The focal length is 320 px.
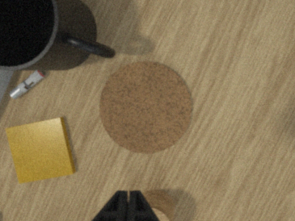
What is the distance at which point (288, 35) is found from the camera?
1.064 ft

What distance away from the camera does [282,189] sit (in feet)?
1.129

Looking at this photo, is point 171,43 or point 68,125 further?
point 68,125

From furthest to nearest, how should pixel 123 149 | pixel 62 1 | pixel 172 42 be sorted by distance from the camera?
1. pixel 123 149
2. pixel 172 42
3. pixel 62 1

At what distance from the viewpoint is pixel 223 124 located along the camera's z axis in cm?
34.5

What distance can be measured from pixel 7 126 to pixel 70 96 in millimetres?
83

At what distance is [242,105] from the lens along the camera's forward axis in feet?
1.115

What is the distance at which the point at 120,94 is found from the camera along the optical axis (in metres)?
0.354

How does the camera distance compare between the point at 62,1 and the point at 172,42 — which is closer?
the point at 62,1

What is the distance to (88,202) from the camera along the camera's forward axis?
378mm

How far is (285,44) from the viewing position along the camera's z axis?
1.069 feet

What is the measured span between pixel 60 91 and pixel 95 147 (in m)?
0.074

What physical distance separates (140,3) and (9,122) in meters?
0.200

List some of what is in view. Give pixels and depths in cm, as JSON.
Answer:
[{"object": "mug", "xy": [25, 21], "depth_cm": 35.9}, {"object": "battery", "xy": [26, 84], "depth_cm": 36.1}, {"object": "tile", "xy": [40, 150], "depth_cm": 36.9}, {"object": "coaster", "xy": [145, 107], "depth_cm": 35.1}]

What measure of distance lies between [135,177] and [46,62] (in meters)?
0.162

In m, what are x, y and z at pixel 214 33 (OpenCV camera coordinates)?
(0.070, -0.081, 0.335)

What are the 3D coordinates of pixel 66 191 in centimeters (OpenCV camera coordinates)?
(-9.3, 9.3, 38.1)

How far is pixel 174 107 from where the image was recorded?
0.347 metres
